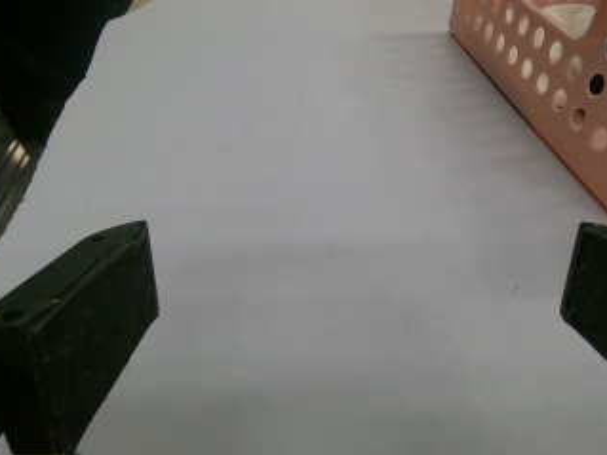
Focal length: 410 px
Q: Answer this for the image: the point at (301,33) closer to the camera than the point at (42,208)?
A: no
Q: What is the range offset of the point at (269,187) behind the point at (164,267)? Roughly is fine.
A: 3 centimeters
Q: Need the closer of the point at (288,174) and the point at (410,273) to the camera.
A: the point at (410,273)
Q: How much distance separates the camera from the point at (408,425)? Roughly is fine.
A: 13 centimeters
Q: Q: distance between the point at (301,33) and the point at (288,174)? Roughly is fine.
A: 18 centimeters
Q: I need the actual distance from the point at (408,425) to the point at (269,187), not the on-screen one. Roughly is fine.
A: 13 centimeters
